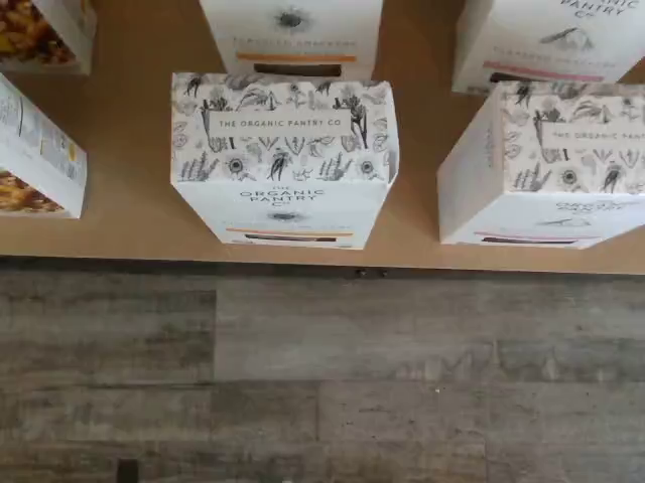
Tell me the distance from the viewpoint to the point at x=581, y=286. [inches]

22.8

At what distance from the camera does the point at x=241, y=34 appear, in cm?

44.1

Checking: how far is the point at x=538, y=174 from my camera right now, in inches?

13.2

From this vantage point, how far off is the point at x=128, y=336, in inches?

22.2

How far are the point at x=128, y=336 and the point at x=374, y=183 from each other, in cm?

33.2

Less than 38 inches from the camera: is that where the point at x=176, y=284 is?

yes

